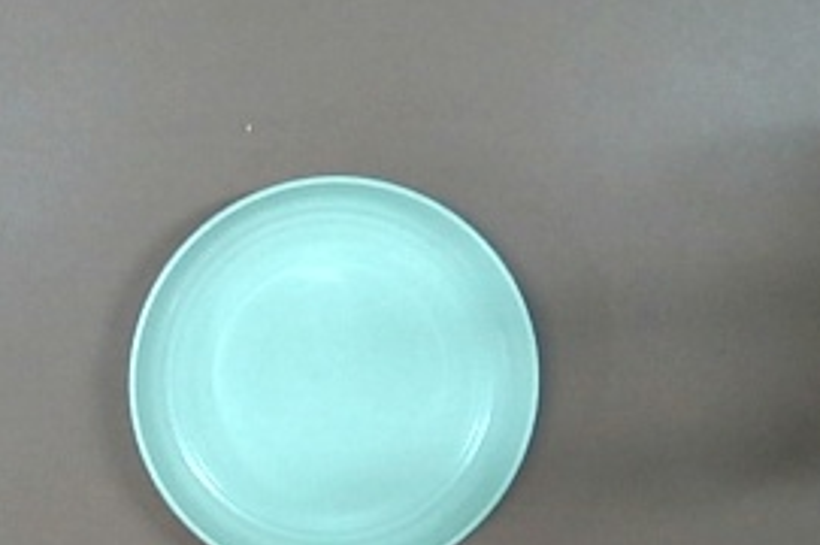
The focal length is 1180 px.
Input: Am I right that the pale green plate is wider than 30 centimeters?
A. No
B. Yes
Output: A.
